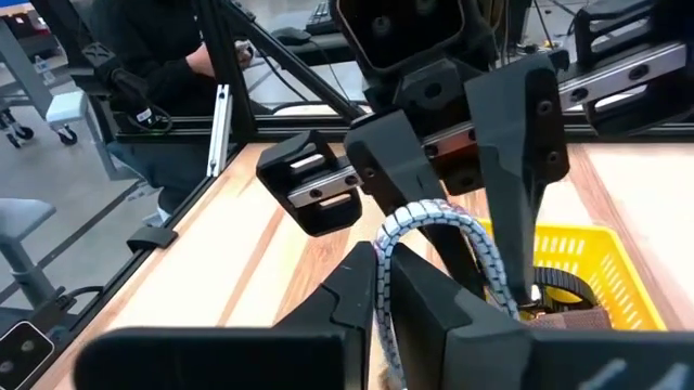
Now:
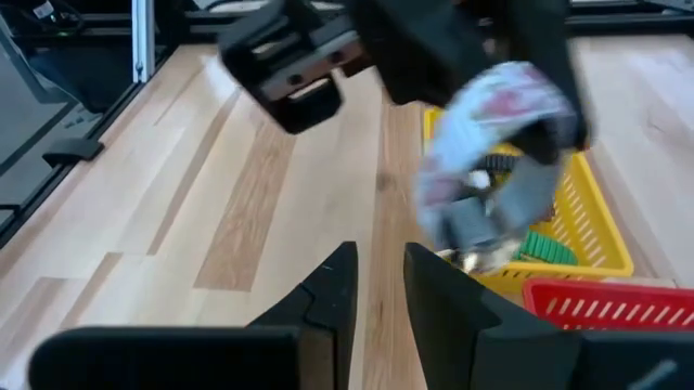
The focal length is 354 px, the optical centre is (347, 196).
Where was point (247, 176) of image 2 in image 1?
[303, 269]
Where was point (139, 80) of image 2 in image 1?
[211, 174]
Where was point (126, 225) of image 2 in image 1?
[191, 312]
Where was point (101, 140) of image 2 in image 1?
[176, 229]
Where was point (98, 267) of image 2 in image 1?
hidden
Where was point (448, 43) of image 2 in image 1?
moved
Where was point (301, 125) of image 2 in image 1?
moved
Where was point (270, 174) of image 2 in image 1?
[324, 269]
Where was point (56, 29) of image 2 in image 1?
[151, 130]
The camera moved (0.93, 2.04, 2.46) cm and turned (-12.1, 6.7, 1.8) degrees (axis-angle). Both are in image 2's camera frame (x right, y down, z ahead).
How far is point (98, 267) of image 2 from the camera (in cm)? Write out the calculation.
Same point in image 1: hidden, so can't triangulate
Estimated depth ≈ 28.4 cm
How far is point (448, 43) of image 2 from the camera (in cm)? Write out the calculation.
Same point in image 1: it moved, so can't triangulate
Estimated depth ≈ 11.0 cm
